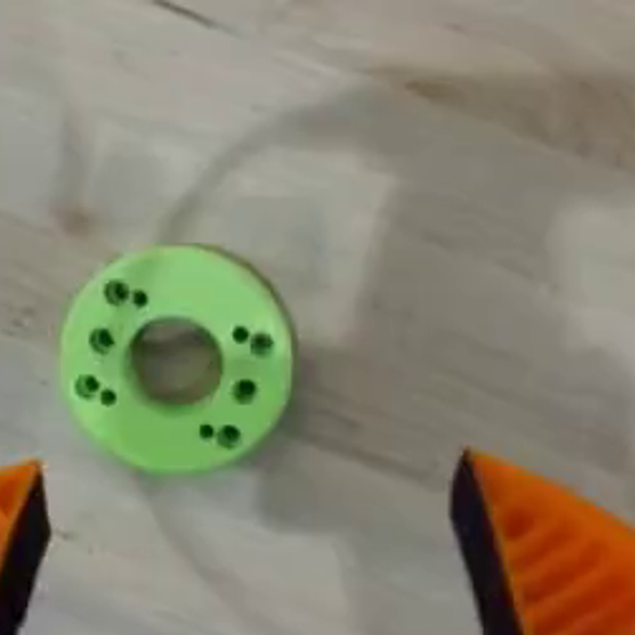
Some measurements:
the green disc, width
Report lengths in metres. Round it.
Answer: Approx. 0.09 m
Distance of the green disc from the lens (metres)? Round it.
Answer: Approx. 0.36 m
